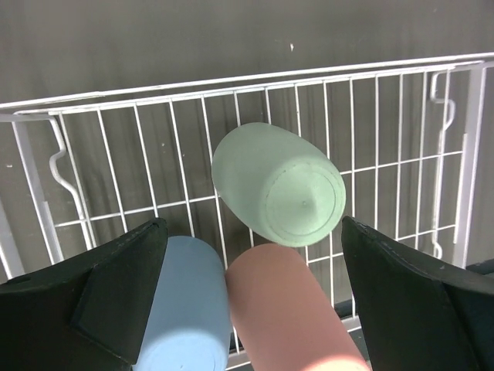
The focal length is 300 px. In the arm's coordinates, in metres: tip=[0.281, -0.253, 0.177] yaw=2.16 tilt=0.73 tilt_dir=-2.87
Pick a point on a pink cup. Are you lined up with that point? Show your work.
Pink cup: at (290, 330)
Where the gripper would land if lowered vertically: (240, 210)
Offset right in the image ≈ 0.027 m
Offset up in the image ≈ -0.075 m
Image right, in the arm's axes = (cos(yaw), sin(yaw)) = (cos(2.16), sin(2.16)) = (-0.556, 0.831)
Image up, in the arm's axes = (-sin(yaw), cos(yaw)) = (-0.831, -0.556)
Move = offset right × image right + offset up × image up = 0.027 × (-0.556, 0.831) + (-0.075) × (-0.831, -0.556) = (0.047, 0.064) m
Goal = tip + move = (0.281, -0.253) + (0.047, 0.064) = (0.328, -0.189) m
Length of the move = √(0.047² + 0.064²) = 0.079 m
Lined up (within 0.02 m)? 0.079 ≥ 0.02, so no
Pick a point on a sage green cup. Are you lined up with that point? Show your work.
Sage green cup: at (276, 182)
Where the gripper would land if lowered vertically: (240, 210)
Offset right in the image ≈ 0.014 m
Offset up in the image ≈ 0.019 m
Image right, in the arm's axes = (cos(yaw), sin(yaw)) = (cos(2.16), sin(2.16)) = (-0.556, 0.831)
Image up, in the arm's axes = (-sin(yaw), cos(yaw)) = (-0.831, -0.556)
Move = offset right × image right + offset up × image up = 0.014 × (-0.556, 0.831) + 0.019 × (-0.831, -0.556) = (-0.024, 0.001) m
Goal = tip + move = (0.281, -0.253) + (-0.024, 0.001) = (0.257, -0.252) m
Length of the move = √((-0.024)² + 0.001²) = 0.024 m
Lined up (within 0.02 m)? 0.024 ≥ 0.02, so no
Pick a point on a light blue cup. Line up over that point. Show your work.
Light blue cup: at (189, 328)
Where the gripper would land if lowered vertically: (240, 210)
Offset right in the image ≈ -0.033 m
Offset up in the image ≈ -0.062 m
Image right, in the arm's axes = (cos(yaw), sin(yaw)) = (cos(2.16), sin(2.16)) = (-0.556, 0.831)
Image up, in the arm's axes = (-sin(yaw), cos(yaw)) = (-0.831, -0.556)
Move = offset right × image right + offset up × image up = -0.033 × (-0.556, 0.831) + (-0.062) × (-0.831, -0.556) = (0.070, 0.007) m
Goal = tip + move = (0.281, -0.253) + (0.070, 0.007) = (0.351, -0.246) m
Length of the move = √(0.070² + 0.007²) = 0.070 m
Lined up already (within 0.02 m)? 0.070 ≥ 0.02, so no
